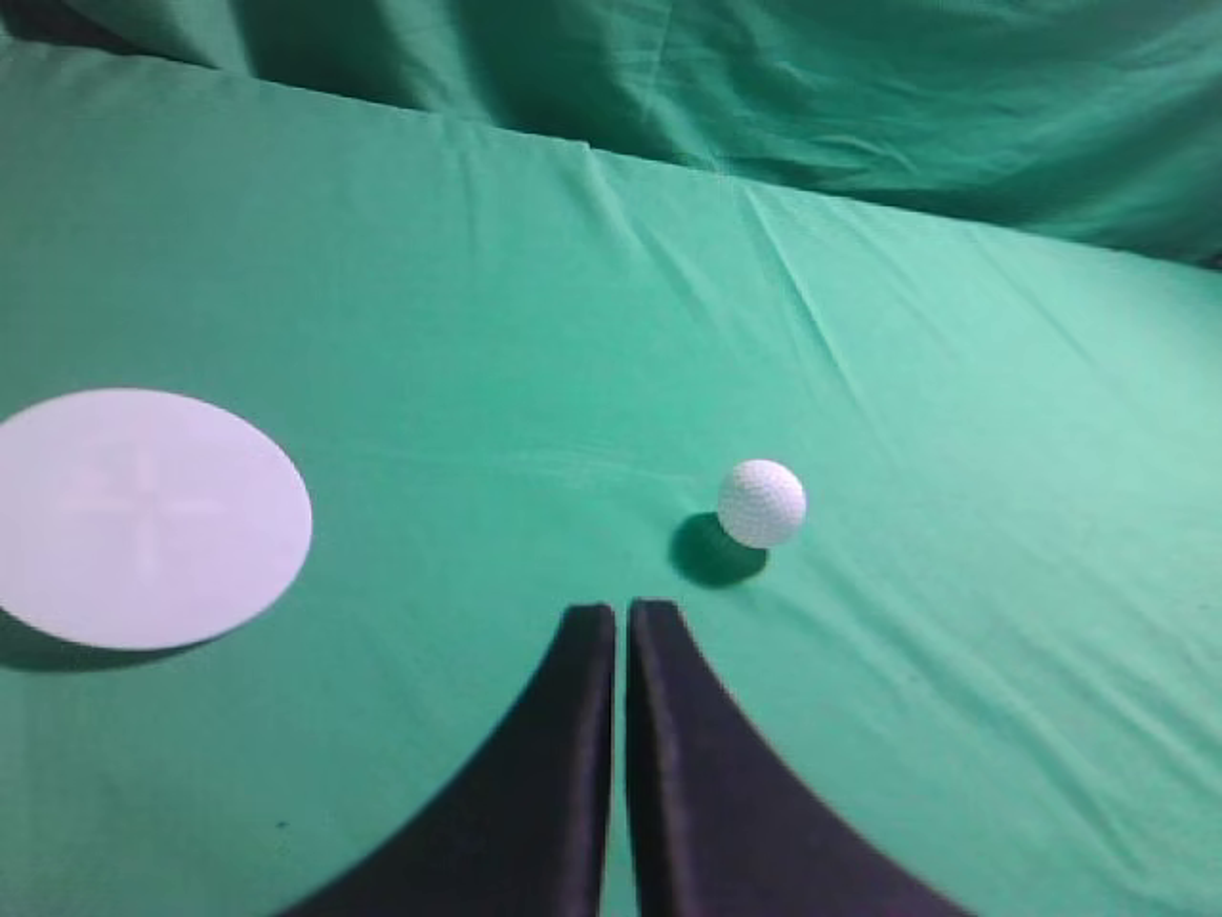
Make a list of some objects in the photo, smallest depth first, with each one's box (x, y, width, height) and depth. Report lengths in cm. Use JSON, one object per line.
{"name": "white plate", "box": [0, 390, 313, 260], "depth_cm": 34.0}
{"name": "white ball", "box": [718, 460, 90, 88], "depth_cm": 40.6}

